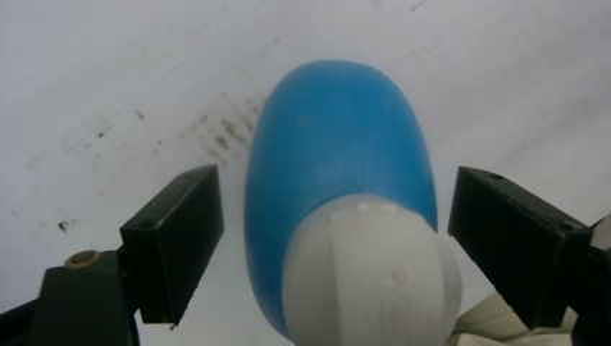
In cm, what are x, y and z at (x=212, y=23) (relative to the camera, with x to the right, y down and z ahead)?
(-6.6, -10.6, 22.0)

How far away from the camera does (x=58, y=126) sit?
0.222 meters

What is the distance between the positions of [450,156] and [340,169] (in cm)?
21.1

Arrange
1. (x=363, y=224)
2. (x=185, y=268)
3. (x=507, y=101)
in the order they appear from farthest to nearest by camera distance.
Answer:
(x=507, y=101) → (x=185, y=268) → (x=363, y=224)

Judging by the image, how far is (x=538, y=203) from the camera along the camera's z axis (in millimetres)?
76

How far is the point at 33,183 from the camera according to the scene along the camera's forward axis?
0.227 m

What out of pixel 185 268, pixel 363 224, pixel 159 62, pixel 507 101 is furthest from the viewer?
pixel 507 101

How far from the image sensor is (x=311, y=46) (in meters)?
0.228

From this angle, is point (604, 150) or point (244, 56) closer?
point (244, 56)

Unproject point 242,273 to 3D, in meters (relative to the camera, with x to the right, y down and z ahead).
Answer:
(-0.050, 0.080, 0.250)

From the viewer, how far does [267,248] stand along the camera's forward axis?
0.226 ft

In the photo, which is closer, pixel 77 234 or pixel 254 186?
pixel 254 186

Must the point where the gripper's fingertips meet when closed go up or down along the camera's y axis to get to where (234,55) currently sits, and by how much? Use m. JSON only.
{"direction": "up", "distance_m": 0.092}

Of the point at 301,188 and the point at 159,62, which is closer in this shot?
the point at 301,188

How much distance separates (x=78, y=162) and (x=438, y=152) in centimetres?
27.3

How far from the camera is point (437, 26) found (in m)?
0.234

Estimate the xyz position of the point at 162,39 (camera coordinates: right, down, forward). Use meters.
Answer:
(-0.101, -0.094, 0.219)

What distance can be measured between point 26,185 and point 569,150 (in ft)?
1.396

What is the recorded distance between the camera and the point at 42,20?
0.210 meters

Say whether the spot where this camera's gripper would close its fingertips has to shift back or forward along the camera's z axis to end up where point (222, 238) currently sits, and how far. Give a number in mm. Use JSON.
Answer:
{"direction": "forward", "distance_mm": 131}

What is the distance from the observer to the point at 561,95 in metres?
0.250

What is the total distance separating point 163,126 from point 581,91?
1.079 ft

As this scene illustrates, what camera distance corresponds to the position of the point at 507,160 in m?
0.254

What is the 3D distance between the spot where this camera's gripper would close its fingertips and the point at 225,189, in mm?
144

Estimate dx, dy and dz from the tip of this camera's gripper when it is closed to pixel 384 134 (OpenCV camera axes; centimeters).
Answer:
(0.9, -1.7, -3.8)

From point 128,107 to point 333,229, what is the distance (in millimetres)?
223

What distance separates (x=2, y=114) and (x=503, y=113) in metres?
0.372
